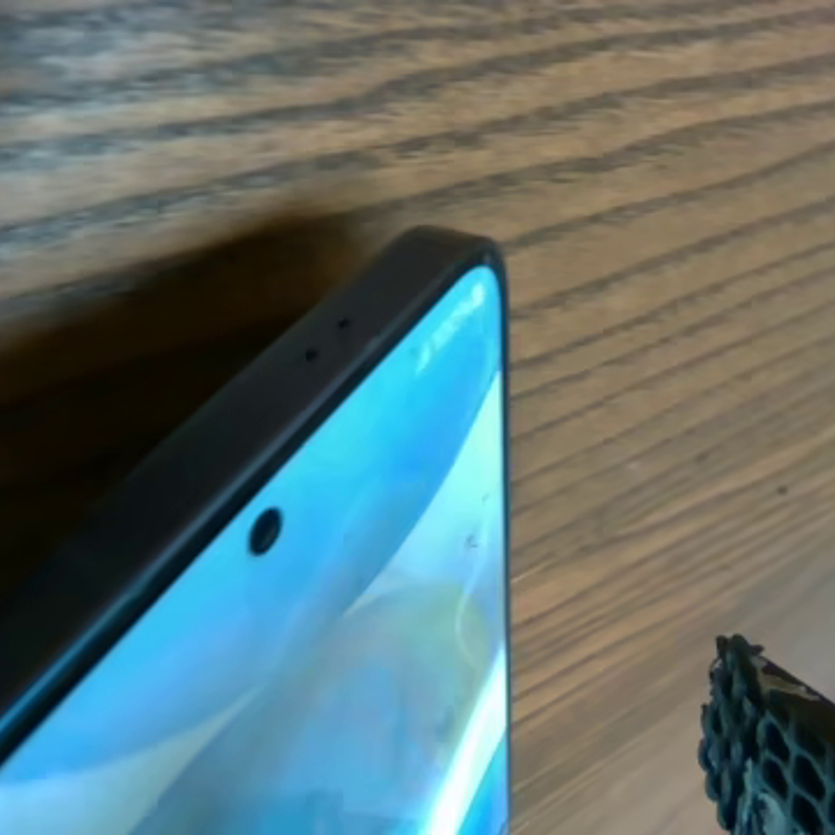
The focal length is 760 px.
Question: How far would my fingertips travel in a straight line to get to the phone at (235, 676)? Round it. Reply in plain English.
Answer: Close to 4 cm.

